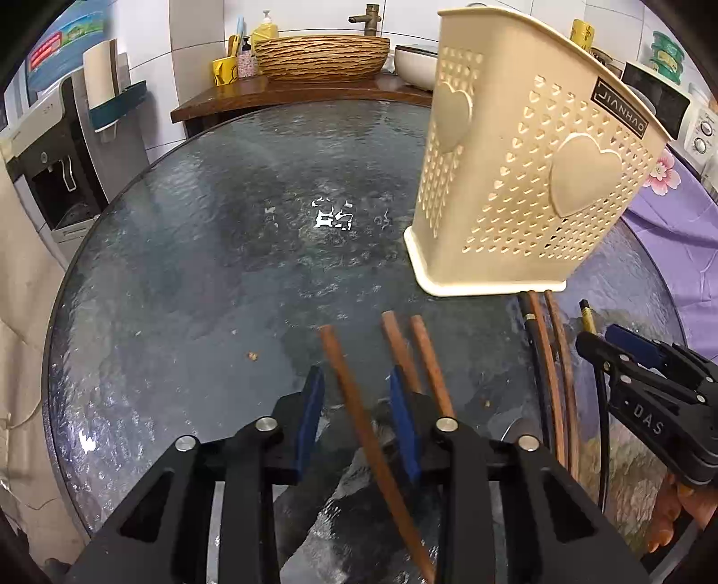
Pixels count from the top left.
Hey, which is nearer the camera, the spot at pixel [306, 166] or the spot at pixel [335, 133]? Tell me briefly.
Looks like the spot at pixel [306, 166].
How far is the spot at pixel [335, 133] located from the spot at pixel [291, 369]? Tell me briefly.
roughly 31.5 centimeters
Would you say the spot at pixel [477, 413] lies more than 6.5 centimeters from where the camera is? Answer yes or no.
yes
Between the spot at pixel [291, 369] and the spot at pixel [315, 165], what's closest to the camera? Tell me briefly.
The spot at pixel [291, 369] is closer.
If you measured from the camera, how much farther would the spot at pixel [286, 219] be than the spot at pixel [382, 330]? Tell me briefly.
Approximately 4.9 centimeters.
